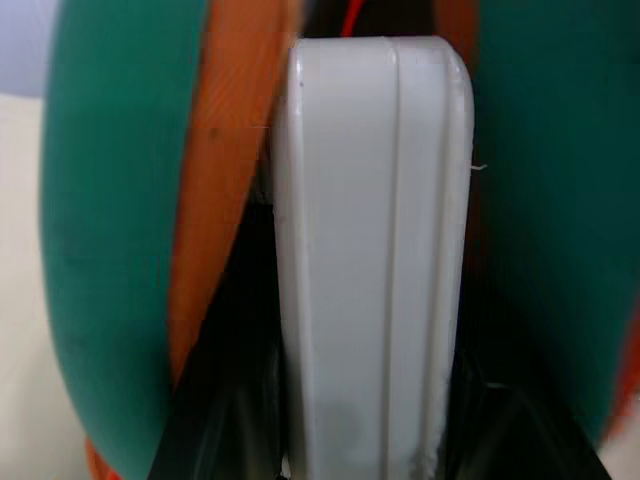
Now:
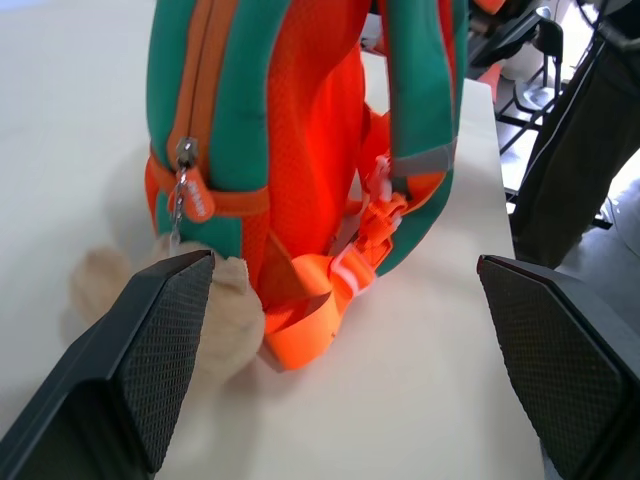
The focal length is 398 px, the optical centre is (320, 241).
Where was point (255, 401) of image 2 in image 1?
out of view
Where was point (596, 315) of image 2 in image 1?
on the gripper
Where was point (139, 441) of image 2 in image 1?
on the gripper
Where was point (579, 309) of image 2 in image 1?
on the gripper
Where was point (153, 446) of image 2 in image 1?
on the gripper
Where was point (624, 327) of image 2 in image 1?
on the gripper
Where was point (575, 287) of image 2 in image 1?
on the gripper
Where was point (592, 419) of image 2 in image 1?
on the gripper
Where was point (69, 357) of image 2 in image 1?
on the gripper
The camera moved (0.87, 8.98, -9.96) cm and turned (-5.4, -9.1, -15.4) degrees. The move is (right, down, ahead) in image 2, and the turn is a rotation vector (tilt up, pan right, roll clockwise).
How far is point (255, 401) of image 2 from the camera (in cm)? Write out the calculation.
Same point in image 1: out of view, so can't triangulate
Depth ≈ 19.6 cm
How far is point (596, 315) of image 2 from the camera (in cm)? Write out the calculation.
Same point in image 1: it moves with the camera, so can't triangulate
Depth ≈ 6.7 cm
